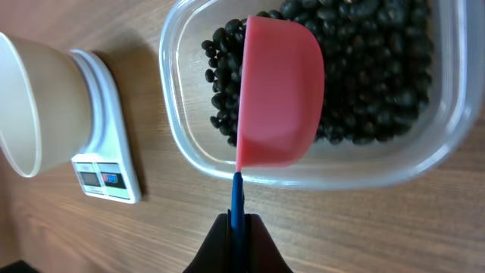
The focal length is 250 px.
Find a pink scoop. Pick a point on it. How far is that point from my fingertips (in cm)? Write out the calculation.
Where the fingertips would meet: at (239, 226), depth ≈ 9.5 cm
Pink scoop: at (283, 74), depth ≈ 10.0 cm
Forward = object depth - fingertip depth = 10.0 - 9.5 = 0.5 cm
Right of the fingertips ≈ 1.8 cm
Down from the fingertips ≈ -6.0 cm
Total distance = √(forward² + right² + down²) = √(0.5² + 1.8² + (-6.0)²) = 6.3 cm
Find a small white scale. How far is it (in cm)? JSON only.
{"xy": [101, 162], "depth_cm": 34.9}
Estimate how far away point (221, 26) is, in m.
0.176
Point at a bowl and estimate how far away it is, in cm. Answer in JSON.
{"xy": [371, 167], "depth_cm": 11.0}
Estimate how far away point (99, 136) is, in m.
0.321
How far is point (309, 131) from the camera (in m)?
0.106
